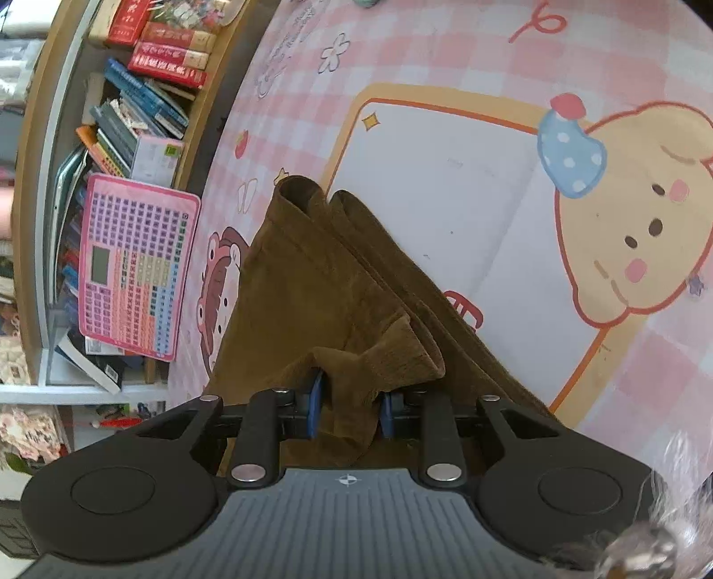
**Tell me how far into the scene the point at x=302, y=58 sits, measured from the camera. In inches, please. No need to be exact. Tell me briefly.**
Close to 11 inches.

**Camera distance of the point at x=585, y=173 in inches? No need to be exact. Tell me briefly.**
Approximately 4 inches.

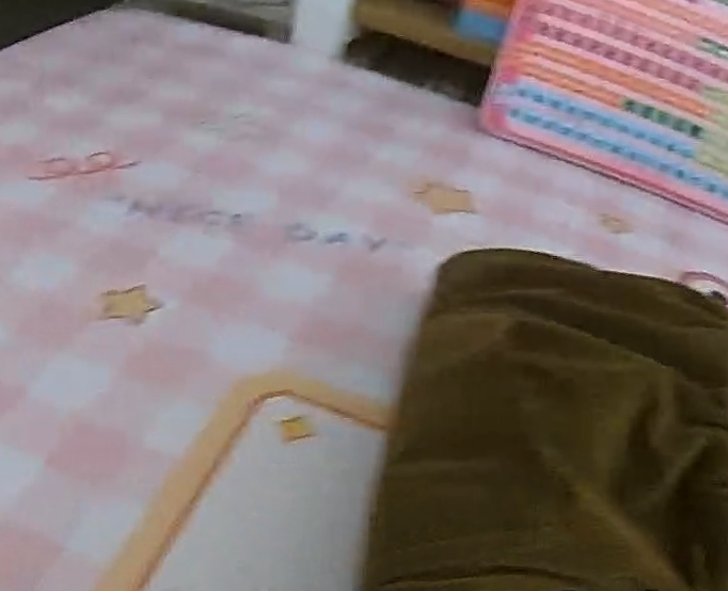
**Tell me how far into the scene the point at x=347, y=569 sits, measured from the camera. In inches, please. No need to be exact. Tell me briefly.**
Close to 10 inches.

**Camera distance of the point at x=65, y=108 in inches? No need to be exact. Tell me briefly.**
Approximately 18 inches.

